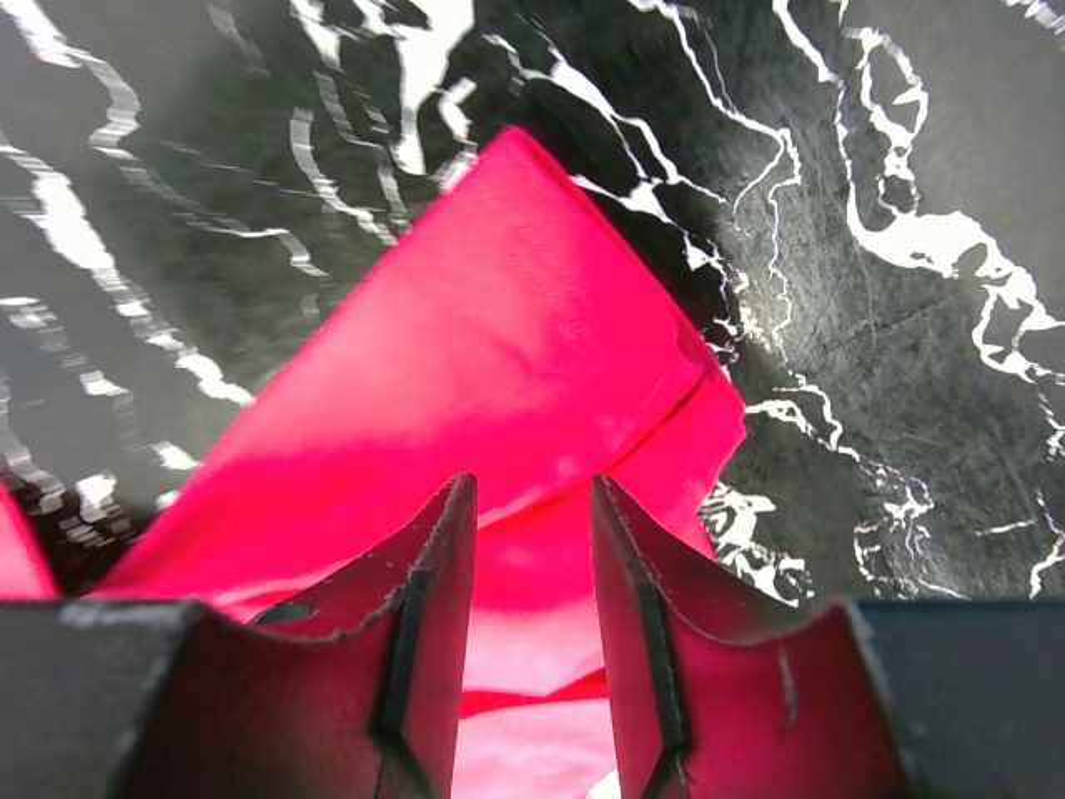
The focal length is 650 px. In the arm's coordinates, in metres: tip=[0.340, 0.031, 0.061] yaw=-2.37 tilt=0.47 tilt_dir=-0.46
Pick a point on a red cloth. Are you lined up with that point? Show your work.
Red cloth: pixel (511, 350)
Going straight down, the gripper lands at: (556, 417)
Gap right in the picture ≈ -0.013 m
Gap up in the picture ≈ 0.018 m
Picture right, in the arm's axes = (cos(yaw), sin(yaw)) = (cos(-2.37), sin(-2.37)) = (-0.717, -0.697)
Picture up, in the arm's axes = (-sin(yaw), cos(yaw)) = (0.697, -0.717)
Move = gap right × picture right + gap up × picture up = -0.013 × (-0.717, -0.697) + 0.018 × (0.697, -0.717) = (0.022, -0.004) m
New position = tip + move = (0.340, 0.031) + (0.022, -0.004) = (0.362, 0.027) m
Distance to move = √(0.022² + (-0.004)²) = 0.022 m
Lined up (within 0.02 m)? 0.022 ≥ 0.02, so no
